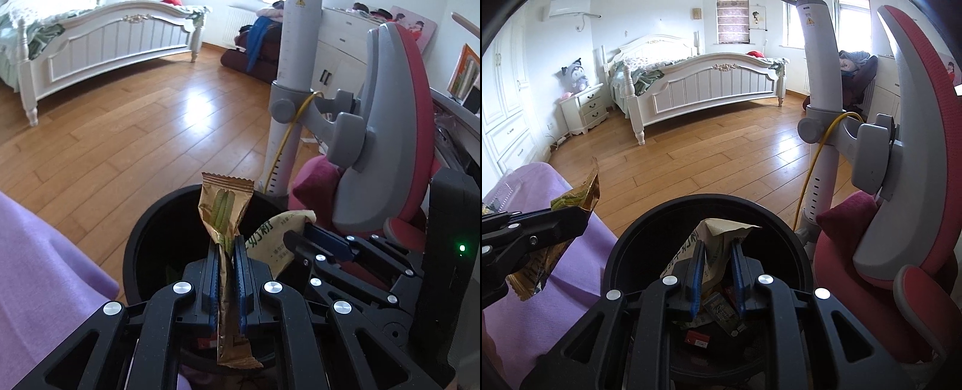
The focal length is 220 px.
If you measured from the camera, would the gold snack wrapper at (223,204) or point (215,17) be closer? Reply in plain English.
In this photo, of the gold snack wrapper at (223,204) and point (215,17), the one closer to the camera is the gold snack wrapper at (223,204).
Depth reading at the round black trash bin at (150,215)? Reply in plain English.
The round black trash bin at (150,215) lies at roughly 275 mm from the camera.
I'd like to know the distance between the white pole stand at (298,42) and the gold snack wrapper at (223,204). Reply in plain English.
Measured point to point, the white pole stand at (298,42) and the gold snack wrapper at (223,204) are 393 mm apart.
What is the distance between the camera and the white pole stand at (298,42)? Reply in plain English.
The camera is separated from the white pole stand at (298,42) by 346 mm.
